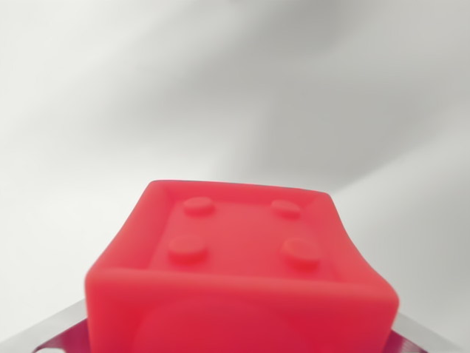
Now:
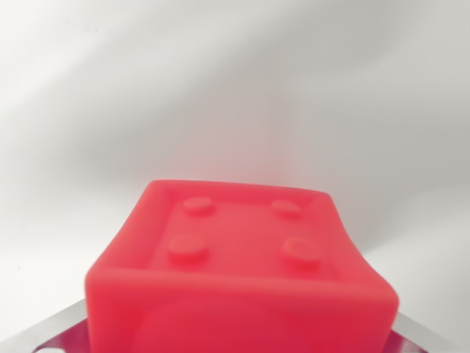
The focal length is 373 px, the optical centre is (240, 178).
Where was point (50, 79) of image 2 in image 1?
[113, 102]
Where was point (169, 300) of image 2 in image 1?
moved
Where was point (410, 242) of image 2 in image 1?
[358, 217]
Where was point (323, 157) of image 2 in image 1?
[296, 157]
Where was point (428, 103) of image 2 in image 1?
[367, 122]
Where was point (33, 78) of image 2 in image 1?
[102, 101]
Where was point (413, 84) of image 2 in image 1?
[356, 109]
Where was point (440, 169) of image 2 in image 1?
[377, 166]
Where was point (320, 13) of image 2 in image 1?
[294, 62]
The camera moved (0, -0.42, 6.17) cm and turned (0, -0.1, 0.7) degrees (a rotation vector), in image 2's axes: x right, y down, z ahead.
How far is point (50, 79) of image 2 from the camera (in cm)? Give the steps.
Match in image 1: (113, 102)
Lens distortion: small
Corrected for the turn = (113, 102) rotated by (0, 0.1, -0.7) degrees = (113, 104)
Disparity in x = 113 - 50 = 63 px
Pixels from centre = 113 - 240 = -127 px
Depth = (focal length * move right - pixels from centre * move ahead) / disparity = (373 * 0 - (-127) * 6.17) / 63 = (0 - (-783.59)) / 63 = 783.59 / 63 = 12.4 cm
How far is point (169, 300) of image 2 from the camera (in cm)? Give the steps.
Match in image 1: it moved, so can't triangulate
Estimated depth ~ 6.7 cm
